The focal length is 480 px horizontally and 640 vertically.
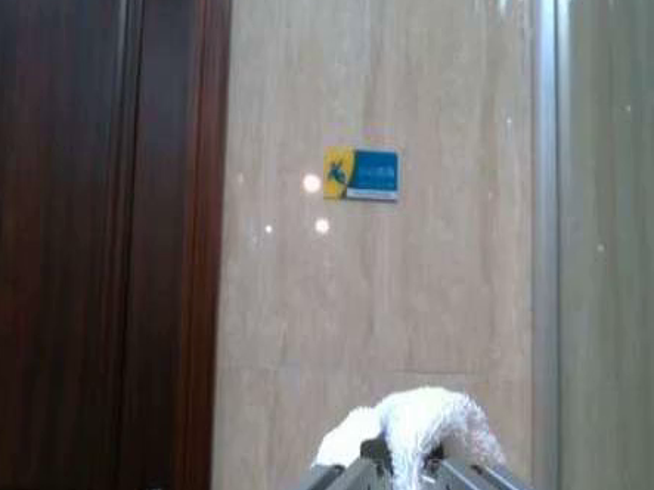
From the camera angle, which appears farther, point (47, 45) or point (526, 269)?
point (47, 45)

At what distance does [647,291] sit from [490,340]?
0.232 m

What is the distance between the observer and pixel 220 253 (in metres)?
0.771

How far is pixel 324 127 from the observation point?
2.602 feet

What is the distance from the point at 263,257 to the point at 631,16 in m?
0.663

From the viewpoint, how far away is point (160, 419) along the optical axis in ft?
2.725

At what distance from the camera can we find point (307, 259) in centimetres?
76.5

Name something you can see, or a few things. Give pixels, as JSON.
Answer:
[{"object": "towel", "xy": [411, 428]}]

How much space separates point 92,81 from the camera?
2.969 ft

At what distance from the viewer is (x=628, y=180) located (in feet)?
2.353

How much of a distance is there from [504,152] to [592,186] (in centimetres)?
14.6

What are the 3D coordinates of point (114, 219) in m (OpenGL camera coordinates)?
(-0.367, 0.031, -0.878)

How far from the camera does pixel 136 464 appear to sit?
32.40 inches

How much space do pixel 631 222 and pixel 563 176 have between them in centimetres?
11.6

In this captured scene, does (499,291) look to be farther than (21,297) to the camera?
No

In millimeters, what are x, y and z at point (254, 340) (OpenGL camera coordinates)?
(-110, -112, -750)

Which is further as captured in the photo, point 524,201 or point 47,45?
point 47,45

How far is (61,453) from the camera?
0.831m
